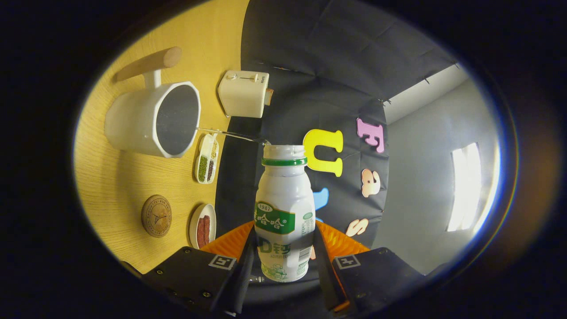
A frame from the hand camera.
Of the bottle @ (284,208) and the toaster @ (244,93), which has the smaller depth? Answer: the bottle
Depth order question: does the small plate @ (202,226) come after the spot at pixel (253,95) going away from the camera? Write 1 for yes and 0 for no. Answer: 0
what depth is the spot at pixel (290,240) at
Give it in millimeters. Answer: 103 mm
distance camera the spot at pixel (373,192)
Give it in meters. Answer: 1.107 m
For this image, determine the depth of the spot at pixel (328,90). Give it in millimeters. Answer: 1204 mm
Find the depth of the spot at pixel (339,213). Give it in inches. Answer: 38.7 in
